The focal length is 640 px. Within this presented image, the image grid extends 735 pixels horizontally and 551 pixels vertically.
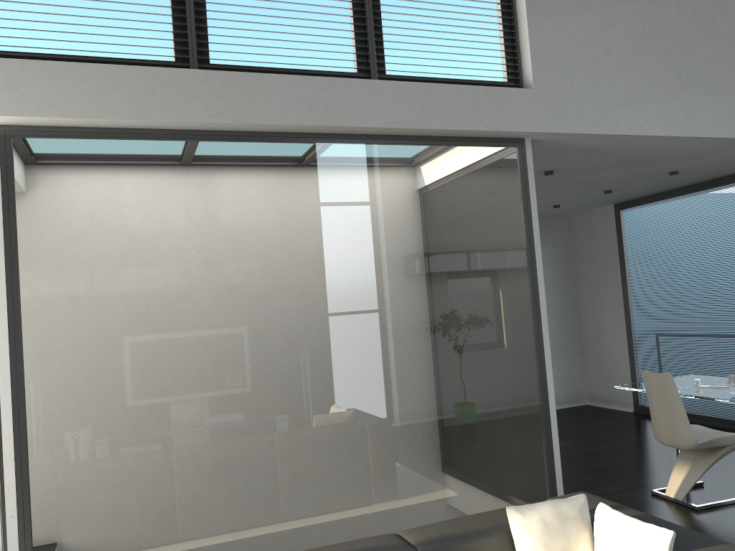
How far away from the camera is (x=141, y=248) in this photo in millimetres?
3528

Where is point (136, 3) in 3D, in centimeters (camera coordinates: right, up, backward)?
(-132, 155, -363)

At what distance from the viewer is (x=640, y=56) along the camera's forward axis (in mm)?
4709

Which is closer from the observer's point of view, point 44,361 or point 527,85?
point 44,361

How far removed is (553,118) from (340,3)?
5.33 feet

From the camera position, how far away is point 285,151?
3.86 m

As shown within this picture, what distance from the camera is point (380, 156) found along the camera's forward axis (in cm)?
408

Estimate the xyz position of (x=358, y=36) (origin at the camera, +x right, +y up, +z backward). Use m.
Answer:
(-0.06, 1.53, -4.08)

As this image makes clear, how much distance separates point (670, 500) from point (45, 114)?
4843 millimetres

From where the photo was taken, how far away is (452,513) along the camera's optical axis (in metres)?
4.07

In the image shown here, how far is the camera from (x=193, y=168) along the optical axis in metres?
3.66

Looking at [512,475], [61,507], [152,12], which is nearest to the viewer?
[61,507]

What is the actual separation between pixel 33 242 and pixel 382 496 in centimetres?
247

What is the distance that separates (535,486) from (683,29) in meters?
3.60

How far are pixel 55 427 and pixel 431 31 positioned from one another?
3.33 m

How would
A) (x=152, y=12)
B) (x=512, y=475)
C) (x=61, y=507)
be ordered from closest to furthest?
1. (x=61, y=507)
2. (x=152, y=12)
3. (x=512, y=475)

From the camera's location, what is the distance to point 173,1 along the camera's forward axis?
12.1 feet

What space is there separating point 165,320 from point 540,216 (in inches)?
260

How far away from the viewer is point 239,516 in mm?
3605

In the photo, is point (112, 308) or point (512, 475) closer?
point (112, 308)

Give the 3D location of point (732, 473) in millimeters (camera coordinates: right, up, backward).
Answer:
(3022, -1638, -5271)

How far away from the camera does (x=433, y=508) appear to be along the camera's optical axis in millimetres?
4024

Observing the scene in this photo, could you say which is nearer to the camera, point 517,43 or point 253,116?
point 253,116
